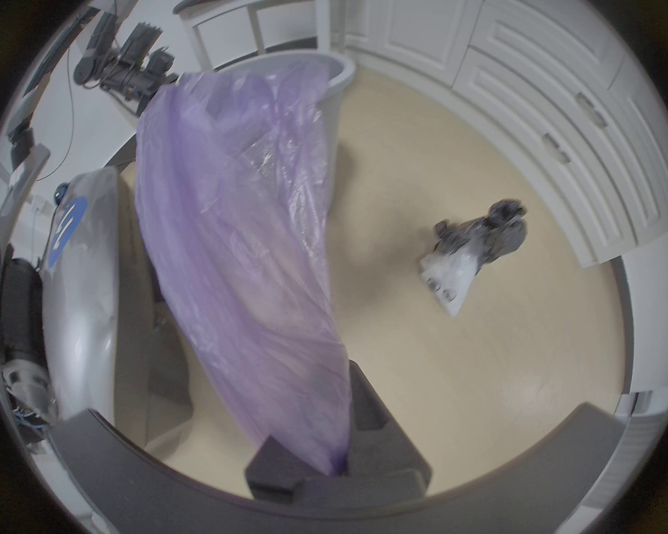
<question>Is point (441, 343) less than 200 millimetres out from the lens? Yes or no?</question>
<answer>no</answer>
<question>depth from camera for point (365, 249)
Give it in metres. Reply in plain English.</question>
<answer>Looking through the camera, point (365, 249) is about 0.321 metres away.</answer>
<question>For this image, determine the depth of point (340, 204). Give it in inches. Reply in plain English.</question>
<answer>The camera sees point (340, 204) at a depth of 13.7 inches.</answer>
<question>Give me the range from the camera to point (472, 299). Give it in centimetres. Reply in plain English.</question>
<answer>In this image, the depth of point (472, 299) is roughly 29.4 centimetres.</answer>
